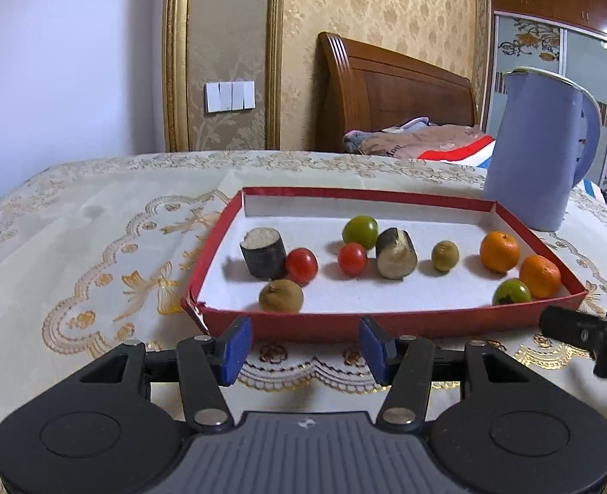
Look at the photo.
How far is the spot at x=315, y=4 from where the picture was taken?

Approx. 99.9cm

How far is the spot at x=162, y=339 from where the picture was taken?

Approx. 19.8cm

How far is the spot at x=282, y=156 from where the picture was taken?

Approx. 58.9cm

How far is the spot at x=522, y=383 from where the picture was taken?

Approx. 6.2cm

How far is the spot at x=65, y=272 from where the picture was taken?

Approx. 25.0cm

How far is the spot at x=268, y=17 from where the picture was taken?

Approx. 85.6cm

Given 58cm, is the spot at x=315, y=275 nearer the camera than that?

Yep

